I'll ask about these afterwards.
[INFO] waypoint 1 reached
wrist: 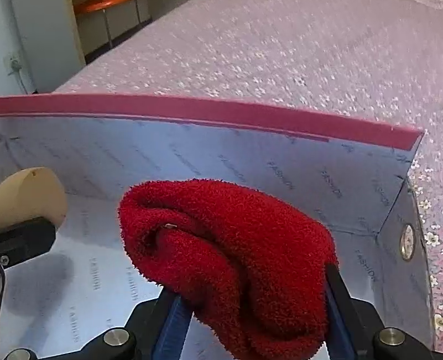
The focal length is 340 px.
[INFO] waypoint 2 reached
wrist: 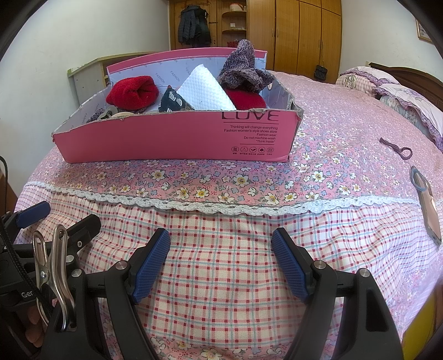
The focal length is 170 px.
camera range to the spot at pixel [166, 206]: 12.2 cm.
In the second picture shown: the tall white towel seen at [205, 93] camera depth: 14.7 cm.
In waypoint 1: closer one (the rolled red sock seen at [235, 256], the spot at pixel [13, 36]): The rolled red sock seen at [235, 256].
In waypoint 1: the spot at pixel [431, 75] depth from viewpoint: 38.5 cm.
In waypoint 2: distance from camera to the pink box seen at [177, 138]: 13.2 cm.
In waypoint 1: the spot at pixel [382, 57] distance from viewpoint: 42.8 cm.
